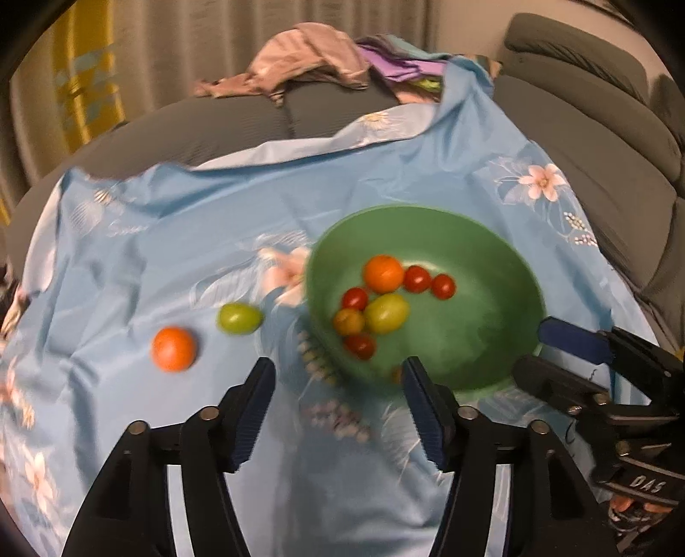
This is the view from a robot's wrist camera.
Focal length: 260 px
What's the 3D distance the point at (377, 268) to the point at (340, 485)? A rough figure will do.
Approximately 203 millimeters.
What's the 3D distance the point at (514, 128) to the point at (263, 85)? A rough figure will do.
Approximately 591 millimeters.
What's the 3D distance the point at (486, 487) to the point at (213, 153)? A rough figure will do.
Approximately 557 millimeters.
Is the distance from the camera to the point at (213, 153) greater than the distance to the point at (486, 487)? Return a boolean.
true
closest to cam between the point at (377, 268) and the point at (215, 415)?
The point at (215, 415), I think.
